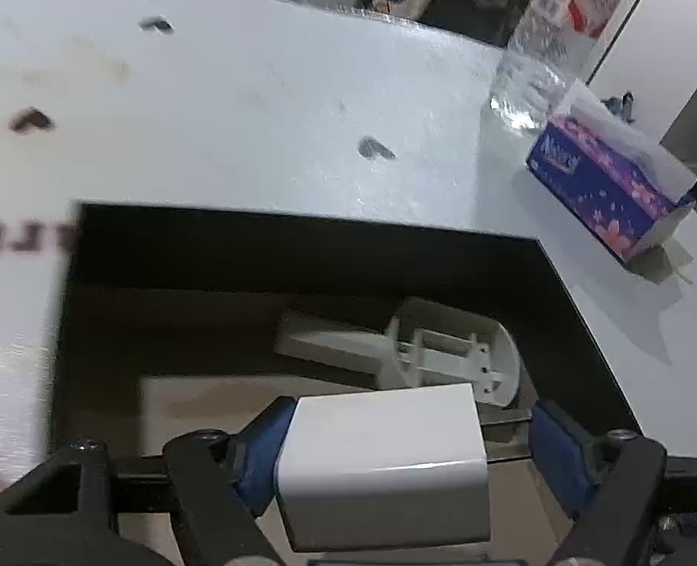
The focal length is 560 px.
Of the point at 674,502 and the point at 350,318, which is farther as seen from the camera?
the point at 350,318

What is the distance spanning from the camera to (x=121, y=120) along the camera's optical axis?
0.318m

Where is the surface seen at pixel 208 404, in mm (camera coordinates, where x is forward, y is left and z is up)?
(213, 56, -48)

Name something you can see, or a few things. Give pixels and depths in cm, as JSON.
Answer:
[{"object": "white block", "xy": [384, 469], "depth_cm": 11.2}, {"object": "black box", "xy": [566, 301], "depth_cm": 21.9}]

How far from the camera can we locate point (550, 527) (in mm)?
216

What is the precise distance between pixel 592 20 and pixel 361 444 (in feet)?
1.404

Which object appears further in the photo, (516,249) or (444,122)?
(444,122)

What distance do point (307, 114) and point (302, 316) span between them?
20.0 cm

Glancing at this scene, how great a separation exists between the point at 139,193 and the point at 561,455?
0.249m

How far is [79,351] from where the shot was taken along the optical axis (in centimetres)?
20.8

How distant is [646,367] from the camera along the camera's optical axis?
0.309 m

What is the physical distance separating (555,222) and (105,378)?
31.8cm

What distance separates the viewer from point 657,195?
356 millimetres

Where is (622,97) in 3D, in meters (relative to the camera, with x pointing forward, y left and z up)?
(1.620, -0.896, 0.623)

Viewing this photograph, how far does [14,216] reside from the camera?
244 mm

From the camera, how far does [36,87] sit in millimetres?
316

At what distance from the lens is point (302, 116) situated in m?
0.378
